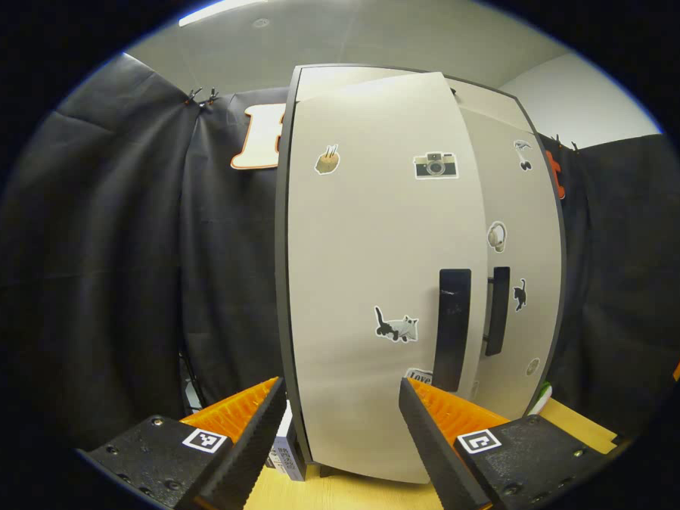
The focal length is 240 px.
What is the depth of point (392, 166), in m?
0.252
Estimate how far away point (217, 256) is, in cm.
63.4
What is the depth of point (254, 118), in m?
0.576
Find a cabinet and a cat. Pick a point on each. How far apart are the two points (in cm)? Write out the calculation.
Cabinet: at (419, 264), depth ≈ 25.4 cm
Cat: at (395, 325), depth ≈ 26.8 cm
Gap in the image plane ≈ 8.2 cm
Depth gap = 26.8 - 25.4 = 1.4 cm
Distance = sqrt(gap in the image plane^2 + depth gap^2) = sqrt(8.2^2 + 1.4^2) = 8.3 cm
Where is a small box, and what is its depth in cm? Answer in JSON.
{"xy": [287, 452], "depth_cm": 36.2}
